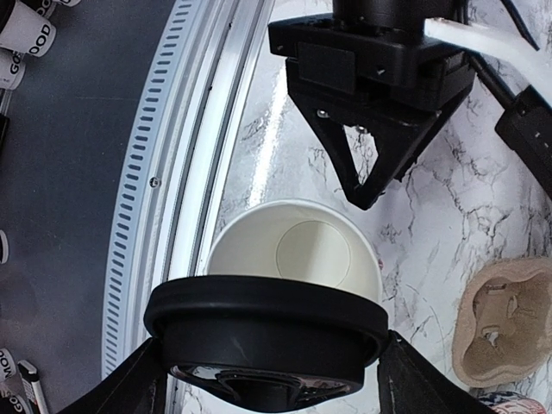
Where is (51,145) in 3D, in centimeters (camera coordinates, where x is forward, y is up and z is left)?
(33.6, 8.4, 30.6)

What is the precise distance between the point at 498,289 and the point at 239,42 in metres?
0.331

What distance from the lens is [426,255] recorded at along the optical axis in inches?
8.54

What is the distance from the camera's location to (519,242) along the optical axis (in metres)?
0.193

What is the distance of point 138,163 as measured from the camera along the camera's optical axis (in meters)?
0.291

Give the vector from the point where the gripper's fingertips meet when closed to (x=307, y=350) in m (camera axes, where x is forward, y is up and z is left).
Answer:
(-0.027, 0.016, -0.008)

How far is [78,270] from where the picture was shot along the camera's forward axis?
315mm

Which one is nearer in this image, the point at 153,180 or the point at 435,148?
the point at 435,148

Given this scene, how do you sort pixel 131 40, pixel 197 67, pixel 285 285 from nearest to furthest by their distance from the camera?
pixel 285 285 < pixel 197 67 < pixel 131 40

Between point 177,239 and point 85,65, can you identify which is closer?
point 177,239

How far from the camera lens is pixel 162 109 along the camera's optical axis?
0.285m

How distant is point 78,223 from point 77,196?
0.112 ft

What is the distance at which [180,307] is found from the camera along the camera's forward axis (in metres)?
0.072

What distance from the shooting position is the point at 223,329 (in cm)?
6.9

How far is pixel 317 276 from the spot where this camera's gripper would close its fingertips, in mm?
151

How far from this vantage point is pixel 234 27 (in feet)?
0.872

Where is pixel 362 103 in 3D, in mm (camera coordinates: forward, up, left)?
(104, 38, -35)

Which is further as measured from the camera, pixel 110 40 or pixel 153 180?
pixel 110 40

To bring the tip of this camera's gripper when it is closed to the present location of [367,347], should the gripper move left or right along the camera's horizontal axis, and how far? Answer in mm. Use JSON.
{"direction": "right", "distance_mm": 29}

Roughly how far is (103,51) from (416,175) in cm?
39.4

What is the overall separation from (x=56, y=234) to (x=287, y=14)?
0.387 meters

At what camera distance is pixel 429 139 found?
0.472 ft

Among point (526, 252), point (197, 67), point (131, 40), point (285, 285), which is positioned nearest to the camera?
point (285, 285)

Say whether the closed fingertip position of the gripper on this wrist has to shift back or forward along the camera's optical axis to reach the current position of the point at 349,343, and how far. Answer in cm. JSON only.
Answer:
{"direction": "back", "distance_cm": 2.0}

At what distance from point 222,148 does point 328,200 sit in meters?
0.105

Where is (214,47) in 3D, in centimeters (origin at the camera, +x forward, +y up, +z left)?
(27.1, 16.0, 5.6)

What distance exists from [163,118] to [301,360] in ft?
0.911
